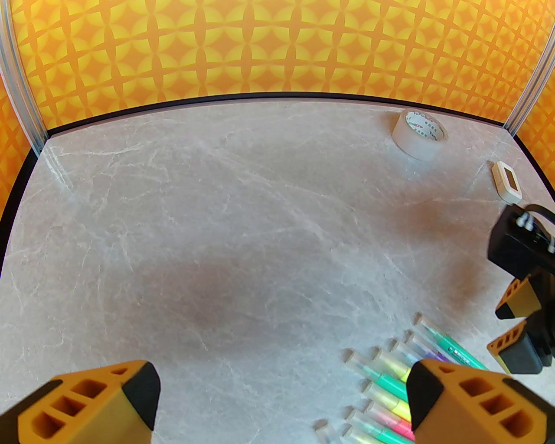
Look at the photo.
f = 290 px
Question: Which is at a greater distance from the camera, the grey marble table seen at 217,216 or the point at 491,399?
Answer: The more distant is the grey marble table seen at 217,216.

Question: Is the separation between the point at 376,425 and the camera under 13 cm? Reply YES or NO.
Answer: NO

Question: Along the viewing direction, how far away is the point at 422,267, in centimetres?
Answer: I'd estimate 31.6 cm.

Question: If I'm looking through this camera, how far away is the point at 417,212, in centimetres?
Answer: It's roughly 36.0 cm from the lens.

